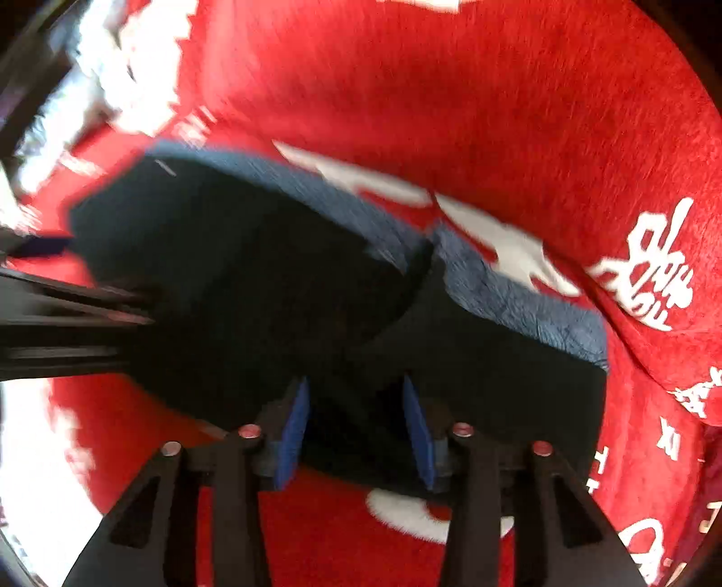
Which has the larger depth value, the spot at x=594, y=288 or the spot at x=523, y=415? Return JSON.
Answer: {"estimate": "spot at x=594, y=288"}
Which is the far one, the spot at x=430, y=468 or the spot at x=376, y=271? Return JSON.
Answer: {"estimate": "spot at x=376, y=271"}
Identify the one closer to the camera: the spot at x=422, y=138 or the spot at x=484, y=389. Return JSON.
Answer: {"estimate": "spot at x=484, y=389"}
